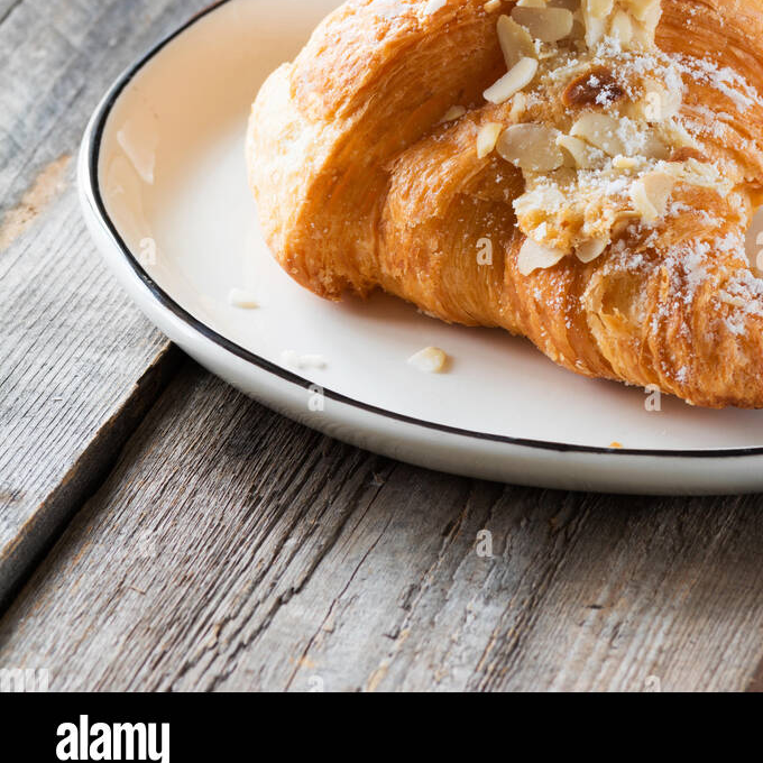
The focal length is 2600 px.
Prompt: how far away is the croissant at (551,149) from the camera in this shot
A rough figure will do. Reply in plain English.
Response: The croissant at (551,149) is at a depth of 44 centimeters.

